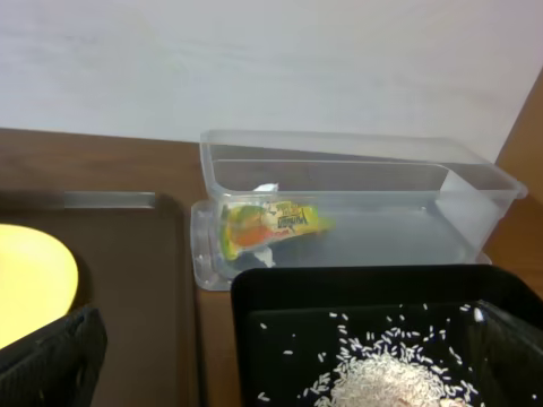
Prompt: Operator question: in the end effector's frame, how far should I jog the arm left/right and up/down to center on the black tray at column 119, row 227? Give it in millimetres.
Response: 168 mm to the left and 113 mm down.

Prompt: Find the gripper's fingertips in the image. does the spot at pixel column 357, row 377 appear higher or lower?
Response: Lower.

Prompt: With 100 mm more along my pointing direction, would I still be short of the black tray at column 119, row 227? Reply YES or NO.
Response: YES.

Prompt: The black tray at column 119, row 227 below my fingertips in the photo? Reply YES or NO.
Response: NO.

